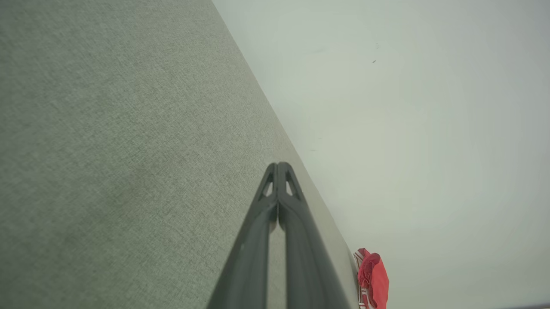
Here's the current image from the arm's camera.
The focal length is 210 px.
1. what is distance of the spot at (x=505, y=258) to the camera
Roughly is fine.
approximately 0.74 meters
2. What's the range from the camera to the spot at (x=428, y=182)? Roughly is fine.
approximately 0.69 meters
3. Not the pixel distance, the real one: how far is the spot at (x=505, y=258) from the spot at (x=439, y=273)? Roughly is fine.
approximately 0.26 meters
4. How far does the camera sit from the spot at (x=109, y=70)? Roughly is fine.
approximately 0.17 meters
5. Please estimate how far the spot at (x=320, y=47) lies from the spot at (x=109, y=70). Roughly is fine.
approximately 0.50 meters
6. How far is the spot at (x=428, y=182) away from the spot at (x=133, y=155)? Roughly is fine.
approximately 0.82 meters
7. distance from camera to the spot at (x=320, y=47)? Roughly is fine.
approximately 0.55 meters
